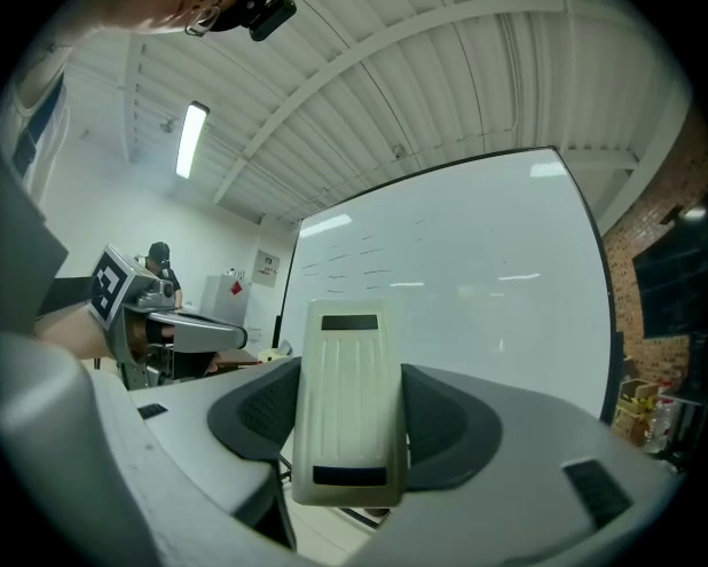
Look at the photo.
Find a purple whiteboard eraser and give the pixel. I can't see the purple whiteboard eraser here.
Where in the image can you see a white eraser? (347, 404)
